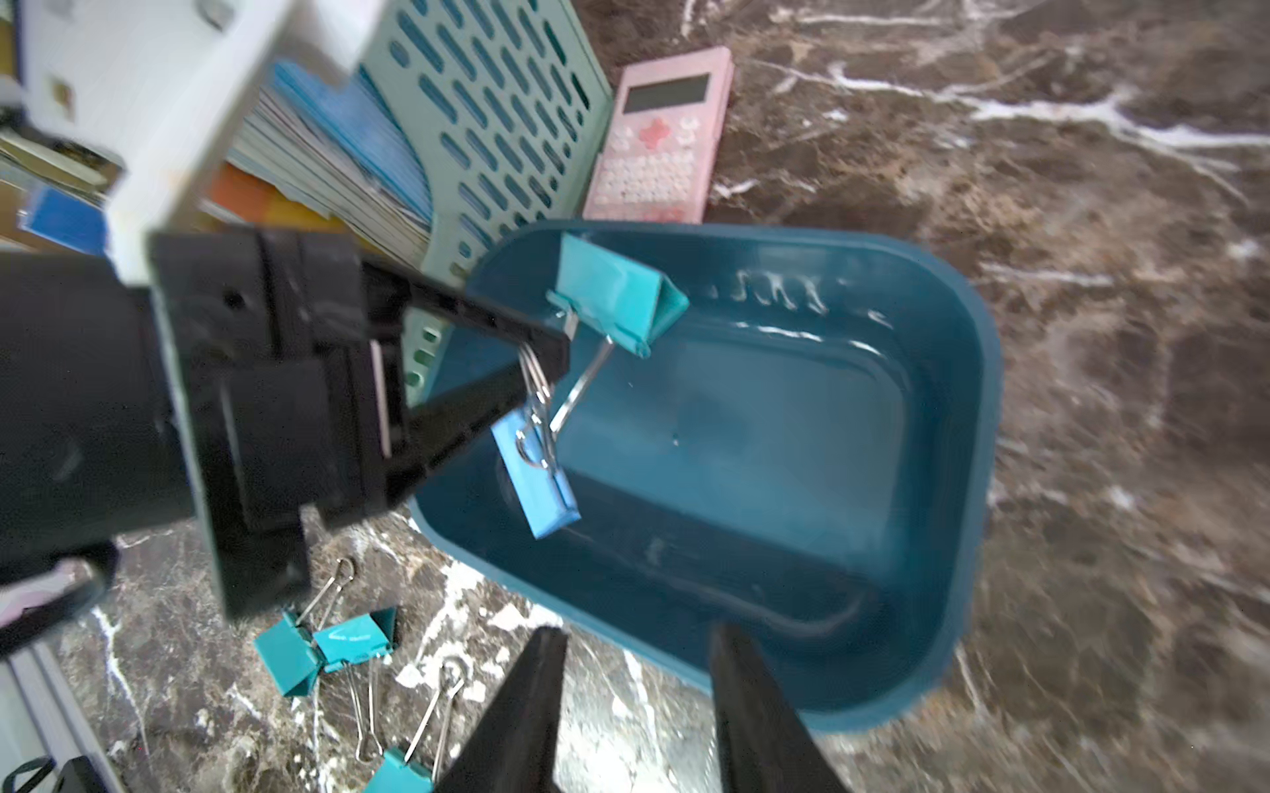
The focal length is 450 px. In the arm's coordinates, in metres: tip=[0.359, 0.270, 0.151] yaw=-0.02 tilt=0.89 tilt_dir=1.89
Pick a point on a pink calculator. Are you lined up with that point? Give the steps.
Pink calculator: pixel (650, 180)
Where the gripper would land if lowered straight down: (740, 610)
Gap right in the picture ≈ -0.034 m
Gap up in the picture ≈ 0.233 m
Picture right, in the arm's axes = (cos(yaw), sin(yaw)) = (cos(-0.02), sin(-0.02)) = (1.000, -0.020)
Picture up, in the arm's axes = (-sin(yaw), cos(yaw)) = (0.020, 1.000)
Move = gap right × picture right + gap up × picture up = -0.034 × (1.000, -0.020) + 0.233 × (0.020, 1.000) = (-0.029, 0.234) m
New position = tip + move = (0.359, 0.270) + (-0.029, 0.234) = (0.330, 0.504) m
Length of the move = √((-0.029)² + 0.234²) = 0.236 m
Lined up (within 0.02 m)? 0.236 ≥ 0.02, so no
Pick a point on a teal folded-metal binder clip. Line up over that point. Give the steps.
Teal folded-metal binder clip: pixel (293, 659)
Where the gripper would land if lowered straight down: (740, 610)
Gap right in the picture ≈ -0.295 m
Gap up in the picture ≈ -0.037 m
Picture right, in the arm's axes = (cos(yaw), sin(yaw)) = (cos(-0.02), sin(-0.02)) = (1.000, -0.020)
Picture up, in the arm's axes = (-sin(yaw), cos(yaw)) = (0.020, 1.000)
Move = gap right × picture right + gap up × picture up = -0.295 × (1.000, -0.020) + (-0.037) × (0.020, 1.000) = (-0.296, -0.031) m
New position = tip + move = (0.359, 0.270) + (-0.296, -0.031) = (0.063, 0.239) m
Length of the move = √((-0.296)² + (-0.031)²) = 0.298 m
Already lined up (within 0.02 m)? 0.298 ≥ 0.02, so no
